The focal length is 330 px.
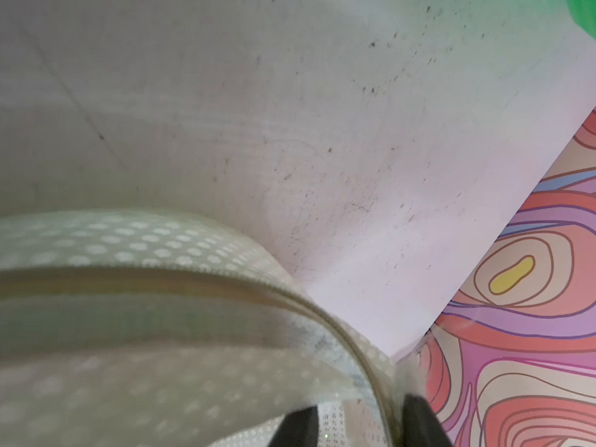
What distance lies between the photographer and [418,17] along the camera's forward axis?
12.7cm

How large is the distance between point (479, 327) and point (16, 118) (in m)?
0.659

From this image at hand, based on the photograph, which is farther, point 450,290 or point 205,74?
point 450,290

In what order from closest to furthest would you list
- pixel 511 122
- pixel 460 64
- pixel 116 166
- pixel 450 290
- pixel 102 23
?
pixel 102 23 → pixel 116 166 → pixel 460 64 → pixel 511 122 → pixel 450 290

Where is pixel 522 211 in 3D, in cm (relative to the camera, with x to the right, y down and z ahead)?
(38.1, -1.9, 50.3)

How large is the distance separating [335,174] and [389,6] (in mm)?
68

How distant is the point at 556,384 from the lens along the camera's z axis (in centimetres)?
47.1

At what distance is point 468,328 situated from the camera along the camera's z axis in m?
0.585

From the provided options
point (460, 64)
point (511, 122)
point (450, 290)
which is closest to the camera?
point (460, 64)

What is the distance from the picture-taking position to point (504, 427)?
1.767 ft

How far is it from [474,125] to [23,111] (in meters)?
0.220

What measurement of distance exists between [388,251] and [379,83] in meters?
0.141

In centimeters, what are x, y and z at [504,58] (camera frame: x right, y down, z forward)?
(12.4, -9.3, 18.0)

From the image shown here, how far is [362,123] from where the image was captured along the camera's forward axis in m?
0.146

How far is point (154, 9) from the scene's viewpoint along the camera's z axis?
0.085 metres

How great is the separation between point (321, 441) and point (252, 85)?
0.108 meters

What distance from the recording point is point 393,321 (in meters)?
0.389

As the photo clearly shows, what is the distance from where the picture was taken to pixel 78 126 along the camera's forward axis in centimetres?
9.2

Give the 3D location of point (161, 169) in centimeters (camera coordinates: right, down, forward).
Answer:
(-4.0, -1.5, 11.0)

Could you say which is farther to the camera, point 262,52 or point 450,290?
point 450,290

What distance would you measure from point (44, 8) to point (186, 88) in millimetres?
30

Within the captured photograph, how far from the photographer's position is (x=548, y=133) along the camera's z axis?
1.037ft

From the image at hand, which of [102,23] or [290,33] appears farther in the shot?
[290,33]
